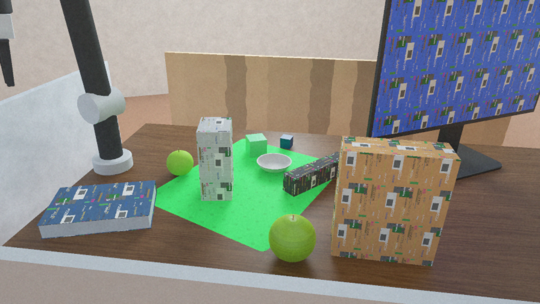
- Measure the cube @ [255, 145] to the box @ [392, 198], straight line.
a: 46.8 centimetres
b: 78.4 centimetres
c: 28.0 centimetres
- a
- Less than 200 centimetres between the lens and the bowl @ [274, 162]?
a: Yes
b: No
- a
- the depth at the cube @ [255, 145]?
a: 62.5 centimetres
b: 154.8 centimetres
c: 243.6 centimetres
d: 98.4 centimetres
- d
